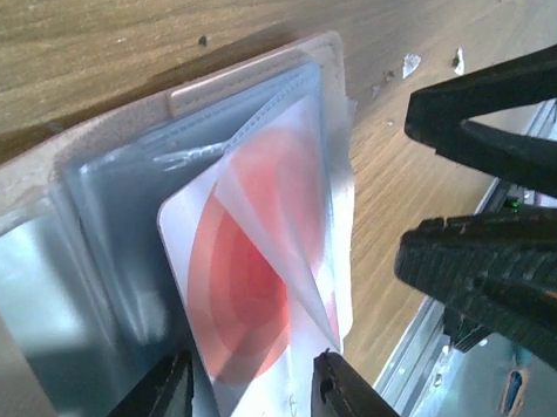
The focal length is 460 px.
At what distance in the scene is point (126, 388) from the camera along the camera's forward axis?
89mm

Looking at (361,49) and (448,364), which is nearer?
(361,49)

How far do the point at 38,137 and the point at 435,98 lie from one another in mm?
98

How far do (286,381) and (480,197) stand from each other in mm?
261

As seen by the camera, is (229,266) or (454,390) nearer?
(229,266)

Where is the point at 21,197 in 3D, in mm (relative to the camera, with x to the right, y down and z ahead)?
(-40, -2, 68)

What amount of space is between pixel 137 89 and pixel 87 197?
0.073 feet

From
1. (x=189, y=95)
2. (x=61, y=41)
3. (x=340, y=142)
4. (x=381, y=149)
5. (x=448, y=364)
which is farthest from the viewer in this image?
(x=448, y=364)

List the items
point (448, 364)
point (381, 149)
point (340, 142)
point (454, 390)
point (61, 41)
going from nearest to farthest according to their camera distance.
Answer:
point (61, 41) → point (340, 142) → point (381, 149) → point (448, 364) → point (454, 390)

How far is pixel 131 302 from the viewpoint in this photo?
8.4 centimetres

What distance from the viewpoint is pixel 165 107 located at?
8.7 centimetres

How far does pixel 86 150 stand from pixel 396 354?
213 millimetres

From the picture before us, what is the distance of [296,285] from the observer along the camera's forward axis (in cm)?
12.1

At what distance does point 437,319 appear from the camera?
0.303 metres

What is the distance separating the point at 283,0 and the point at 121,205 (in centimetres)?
6.7

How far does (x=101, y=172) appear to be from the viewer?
75mm

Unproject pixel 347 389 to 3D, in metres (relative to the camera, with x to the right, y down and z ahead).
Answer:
(0.011, 0.029, 0.075)

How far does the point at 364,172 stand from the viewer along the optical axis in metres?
0.170

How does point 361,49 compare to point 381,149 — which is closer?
point 361,49

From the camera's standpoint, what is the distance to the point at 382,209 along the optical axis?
191mm

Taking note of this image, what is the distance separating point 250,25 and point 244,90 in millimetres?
16

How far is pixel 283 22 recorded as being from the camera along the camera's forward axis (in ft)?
0.374

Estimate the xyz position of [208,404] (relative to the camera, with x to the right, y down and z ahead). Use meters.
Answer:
(-0.017, 0.046, 0.107)
